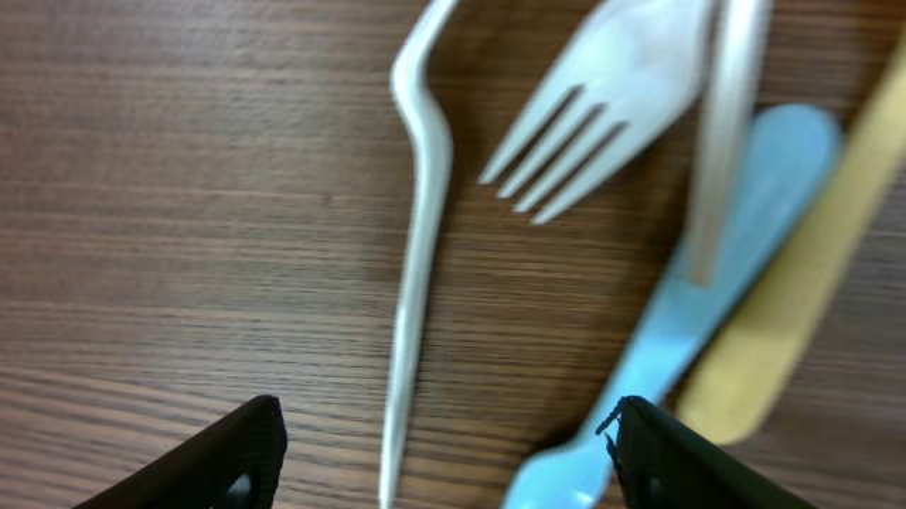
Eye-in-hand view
Q1. Move the jaws to point at the white plastic fork at (x=627, y=65): how far each way, in centimetres?
A1. right: 3.7 centimeters, up: 6.6 centimeters

Q2. Determine how far the end effector tips are from the yellow spoon. Measure in centimetres.
A2. around 8.6 centimeters

Q3. Work out how far left or right the blue utensil is from the claw. Measure in centimetres.
A3. right: 3.3 centimeters

Q4. Hand frame: the blue utensil's up/down offset from the tool axis, in centimetres?
A4. down: 4.7 centimeters

Q5. Tell me the along-axis distance from the gripper's tips to the blue utensil. Measure in centimetres.
A5. around 2.1 centimeters

Q6. How far must the end effector move forward until its tips are level with the white plastic fork at (x=627, y=65), in centimetres?
A6. around 3.2 centimeters

